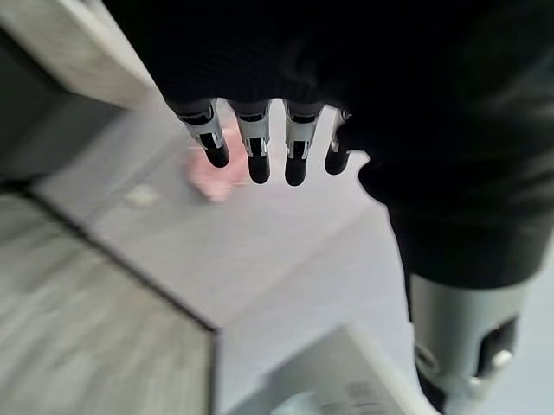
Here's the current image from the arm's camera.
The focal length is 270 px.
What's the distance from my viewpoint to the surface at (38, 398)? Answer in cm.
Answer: 68.8
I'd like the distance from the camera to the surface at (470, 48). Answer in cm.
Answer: 4.0
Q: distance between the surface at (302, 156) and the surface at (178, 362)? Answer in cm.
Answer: 129.6
